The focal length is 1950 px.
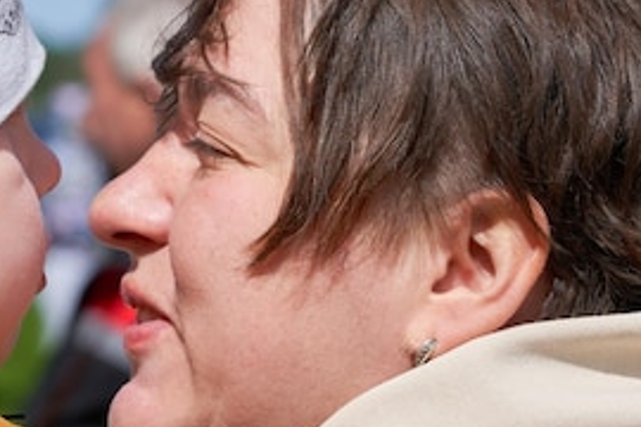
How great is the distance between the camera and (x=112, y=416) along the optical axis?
2.44 m

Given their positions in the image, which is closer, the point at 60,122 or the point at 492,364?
the point at 492,364

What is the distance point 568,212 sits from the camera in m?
2.35

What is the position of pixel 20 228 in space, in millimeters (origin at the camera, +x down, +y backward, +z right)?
(19, -2463, -382)

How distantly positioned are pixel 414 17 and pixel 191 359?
1.63 feet

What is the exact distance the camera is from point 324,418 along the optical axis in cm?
240

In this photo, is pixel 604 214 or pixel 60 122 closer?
pixel 604 214

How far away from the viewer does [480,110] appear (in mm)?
2311

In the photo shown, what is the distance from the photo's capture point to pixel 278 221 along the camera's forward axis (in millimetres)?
2318

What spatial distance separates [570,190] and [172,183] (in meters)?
0.51

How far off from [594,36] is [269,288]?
0.49 m

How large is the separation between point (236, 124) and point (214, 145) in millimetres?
41

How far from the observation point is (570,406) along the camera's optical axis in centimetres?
218

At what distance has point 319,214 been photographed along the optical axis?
90.9 inches

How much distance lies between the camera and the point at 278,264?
7.66 ft

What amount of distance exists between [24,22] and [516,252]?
722mm

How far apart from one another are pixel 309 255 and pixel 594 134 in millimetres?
363

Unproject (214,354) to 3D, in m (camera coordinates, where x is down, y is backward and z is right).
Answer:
(0.17, -2.37, -0.13)

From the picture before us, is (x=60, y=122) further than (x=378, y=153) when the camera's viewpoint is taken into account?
Yes

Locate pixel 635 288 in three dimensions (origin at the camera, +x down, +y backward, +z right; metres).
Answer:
(0.09, -2.39, 0.38)

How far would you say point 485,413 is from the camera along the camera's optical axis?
2175 millimetres
